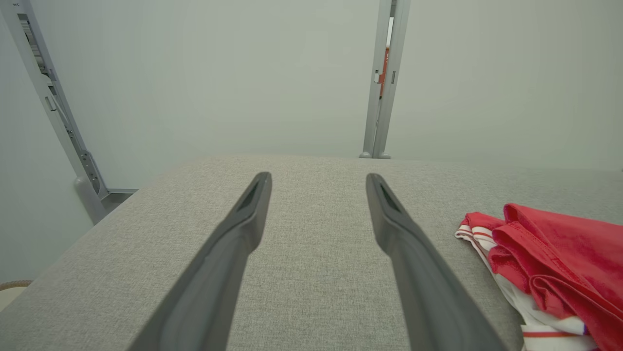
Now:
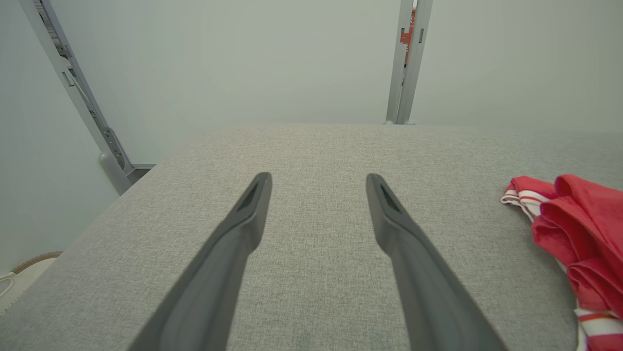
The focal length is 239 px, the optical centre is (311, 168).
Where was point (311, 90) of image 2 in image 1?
[292, 122]
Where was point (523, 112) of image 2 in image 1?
[487, 147]
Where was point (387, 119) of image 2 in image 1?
[364, 151]
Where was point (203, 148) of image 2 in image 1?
[182, 178]
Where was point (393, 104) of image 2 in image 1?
[369, 137]
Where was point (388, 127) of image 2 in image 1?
[360, 162]
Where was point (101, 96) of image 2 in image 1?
[82, 119]
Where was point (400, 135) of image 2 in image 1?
[370, 170]
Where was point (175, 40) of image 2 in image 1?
[162, 70]
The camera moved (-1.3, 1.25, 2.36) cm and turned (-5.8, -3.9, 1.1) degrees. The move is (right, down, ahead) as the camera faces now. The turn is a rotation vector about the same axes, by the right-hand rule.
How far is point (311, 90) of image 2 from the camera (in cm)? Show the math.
Same point in image 1: (292, 122)
Lens distortion: small
With the camera's turn undone = (292, 122) rotated by (5.8, 3.9, -1.1) degrees = (307, 97)
Shift in y = 97 − 90 = 7 px, too small to triangulate
Depth ≈ 73.1 cm
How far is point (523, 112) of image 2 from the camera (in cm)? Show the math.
Same point in image 1: (487, 147)
Lens distortion: too large to triangulate
Depth ≈ 71.9 cm
